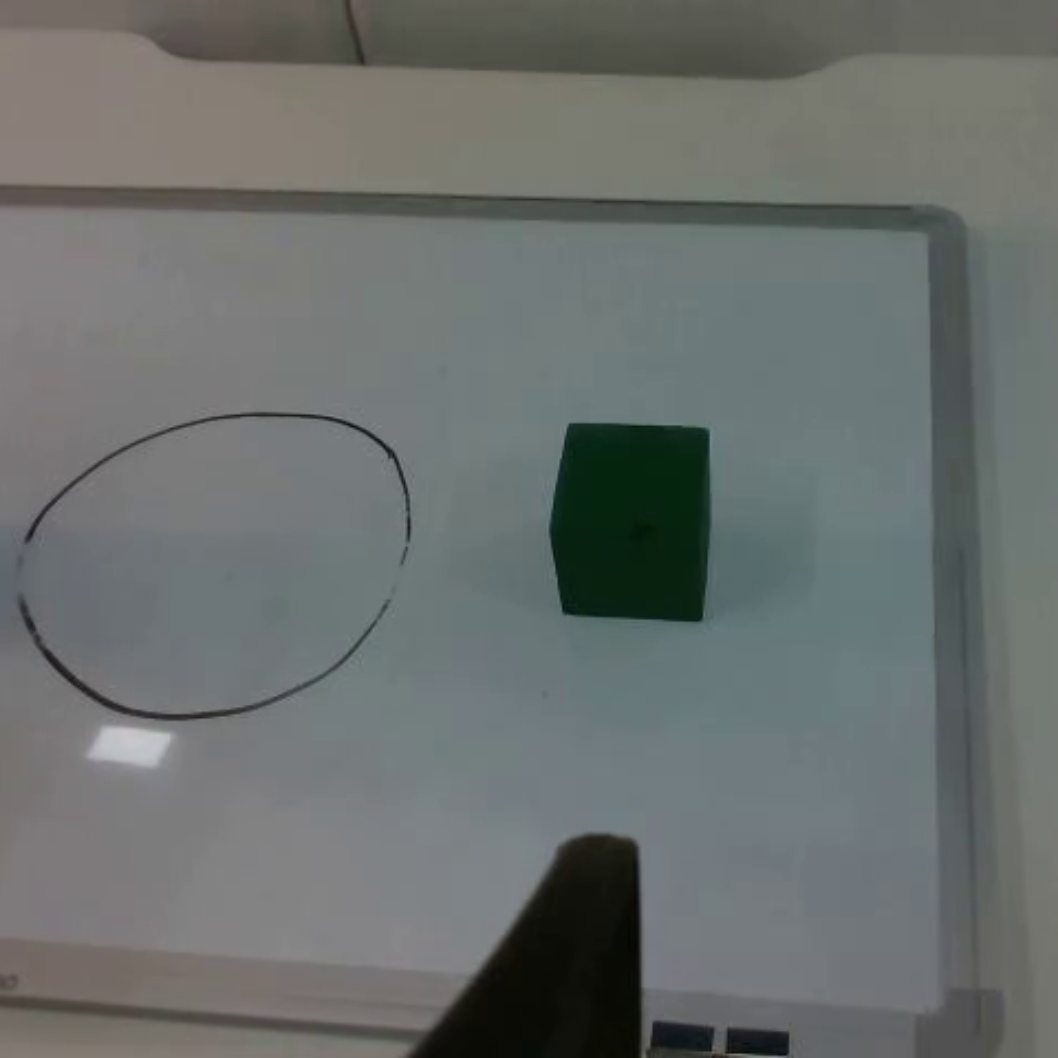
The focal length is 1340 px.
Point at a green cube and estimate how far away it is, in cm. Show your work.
Position in the image: (633, 483)
Opposite edges: (626, 616), (632, 427)
Apparent size = sqrt((632 - 626)**2 + (616 - 427)**2) = 189 px
Physical size ~ 6.5 cm
Distance from the camera = focal length * physical size / apparent size = 1340 * 6.5 / 189 = 46.1 cm
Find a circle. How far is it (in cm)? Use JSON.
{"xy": [217, 563], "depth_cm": 49.1}
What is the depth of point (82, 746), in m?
0.44
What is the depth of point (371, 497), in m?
0.51
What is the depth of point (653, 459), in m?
0.44
